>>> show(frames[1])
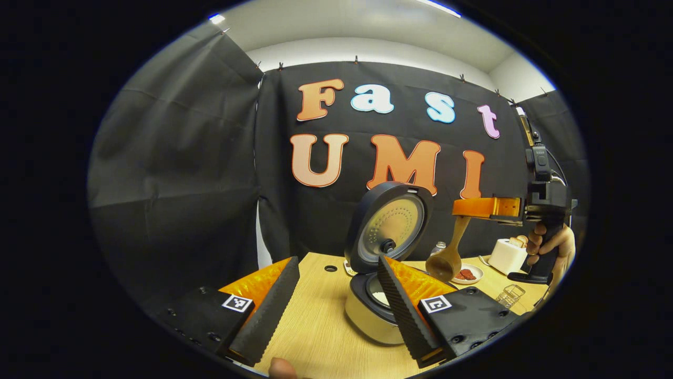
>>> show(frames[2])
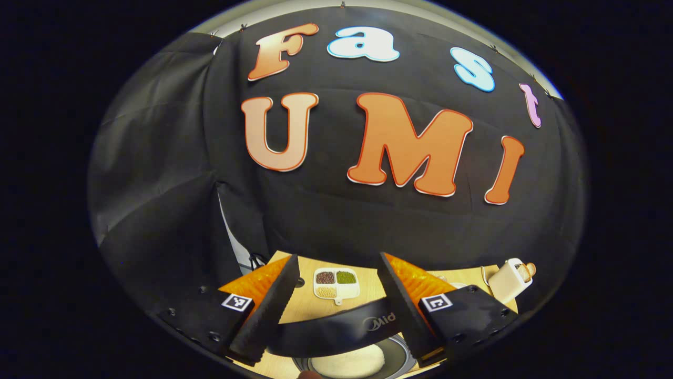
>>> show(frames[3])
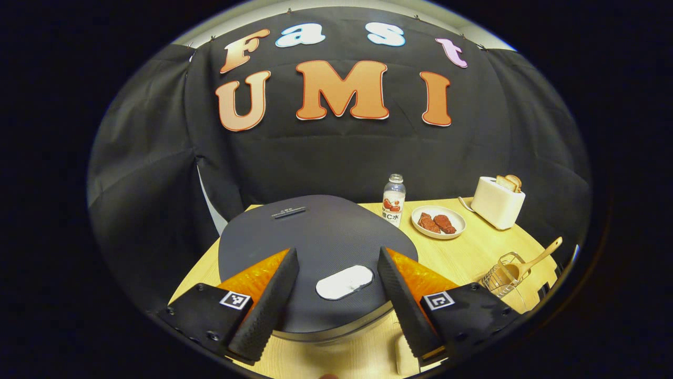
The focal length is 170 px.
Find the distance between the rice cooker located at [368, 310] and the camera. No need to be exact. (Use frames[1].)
The rice cooker located at [368, 310] appears at a camera distance of 10 inches.

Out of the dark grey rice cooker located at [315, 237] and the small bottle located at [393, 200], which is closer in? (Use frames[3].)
Out of the dark grey rice cooker located at [315, 237] and the small bottle located at [393, 200], closest to the camera is the dark grey rice cooker.

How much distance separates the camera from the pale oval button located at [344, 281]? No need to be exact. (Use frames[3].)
From where the picture was taken, the pale oval button located at [344, 281] is about 5 inches away.

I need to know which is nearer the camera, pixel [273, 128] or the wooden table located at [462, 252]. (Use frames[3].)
Weighing pixel [273, 128] against the wooden table located at [462, 252] for camera distance, the nearer is the wooden table located at [462, 252].

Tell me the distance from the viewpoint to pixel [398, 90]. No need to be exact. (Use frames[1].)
The camera depth at pixel [398, 90] is 29 inches.

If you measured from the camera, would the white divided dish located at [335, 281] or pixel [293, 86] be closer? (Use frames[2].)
The white divided dish located at [335, 281] and pixel [293, 86] differ in depth, and the closer of them is pixel [293, 86].

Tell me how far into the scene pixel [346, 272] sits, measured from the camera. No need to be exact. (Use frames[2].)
The distance between the lens and pixel [346, 272] is 22 inches.

